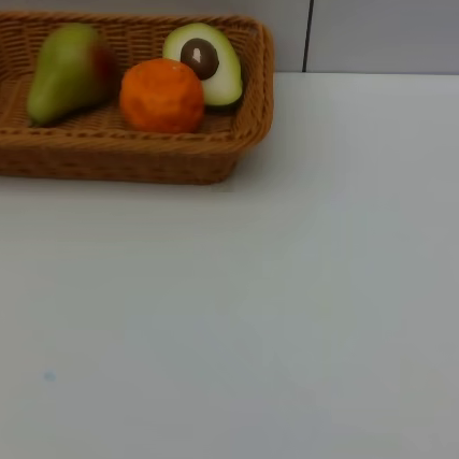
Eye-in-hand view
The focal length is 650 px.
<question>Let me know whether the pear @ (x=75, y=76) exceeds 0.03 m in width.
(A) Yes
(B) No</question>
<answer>A</answer>
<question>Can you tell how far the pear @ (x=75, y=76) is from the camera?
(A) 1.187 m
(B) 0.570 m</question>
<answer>B</answer>
